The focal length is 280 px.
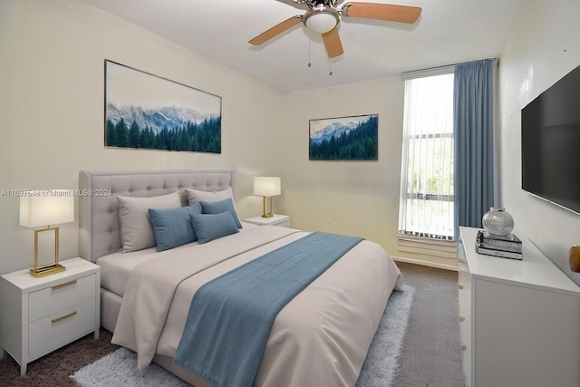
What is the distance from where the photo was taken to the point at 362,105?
13.4ft

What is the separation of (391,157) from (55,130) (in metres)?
3.70

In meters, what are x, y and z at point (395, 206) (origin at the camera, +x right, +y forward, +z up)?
(1.49, 3.93, -0.18)

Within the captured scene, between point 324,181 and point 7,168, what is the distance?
3.59m

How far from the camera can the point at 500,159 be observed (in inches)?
123

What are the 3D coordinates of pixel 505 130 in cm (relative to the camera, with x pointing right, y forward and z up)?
(220, 285, 64)

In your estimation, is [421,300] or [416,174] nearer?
[421,300]

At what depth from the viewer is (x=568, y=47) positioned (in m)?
1.38

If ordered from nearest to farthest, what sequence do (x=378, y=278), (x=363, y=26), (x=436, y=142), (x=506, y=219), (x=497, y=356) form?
(x=497, y=356)
(x=506, y=219)
(x=378, y=278)
(x=363, y=26)
(x=436, y=142)

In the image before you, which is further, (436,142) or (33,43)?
(436,142)

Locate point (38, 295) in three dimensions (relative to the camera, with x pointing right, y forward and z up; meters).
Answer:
(-1.57, 1.74, -0.63)

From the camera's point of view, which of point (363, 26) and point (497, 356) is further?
point (363, 26)

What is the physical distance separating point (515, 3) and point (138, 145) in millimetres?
3441

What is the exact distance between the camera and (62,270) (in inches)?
76.2

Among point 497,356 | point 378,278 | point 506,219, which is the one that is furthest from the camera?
point 378,278

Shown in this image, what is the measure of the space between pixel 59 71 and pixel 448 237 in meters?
4.36

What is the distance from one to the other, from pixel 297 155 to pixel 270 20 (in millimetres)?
2421

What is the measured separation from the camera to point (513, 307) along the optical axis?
4.26 ft

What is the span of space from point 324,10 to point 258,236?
197cm

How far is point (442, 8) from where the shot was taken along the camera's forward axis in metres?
2.26

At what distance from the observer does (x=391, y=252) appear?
13.1ft

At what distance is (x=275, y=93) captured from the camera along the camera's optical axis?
4586 millimetres

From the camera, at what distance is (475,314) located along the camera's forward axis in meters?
1.38
